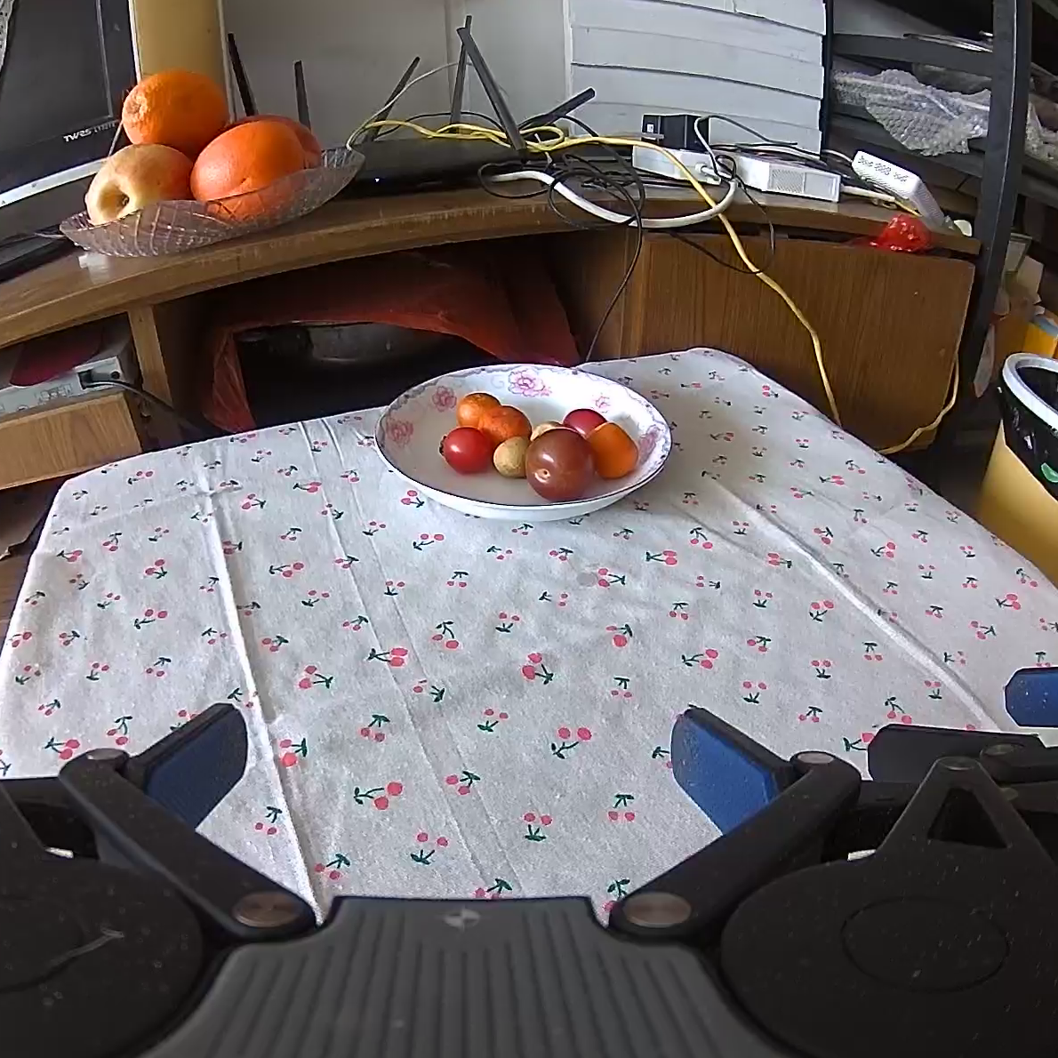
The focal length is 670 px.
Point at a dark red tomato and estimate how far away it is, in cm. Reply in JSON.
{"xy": [557, 460], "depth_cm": 35.6}
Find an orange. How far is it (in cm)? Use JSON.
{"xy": [172, 108], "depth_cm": 36.8}
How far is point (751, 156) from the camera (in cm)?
57.0
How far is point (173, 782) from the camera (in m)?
0.101
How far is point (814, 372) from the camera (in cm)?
56.7
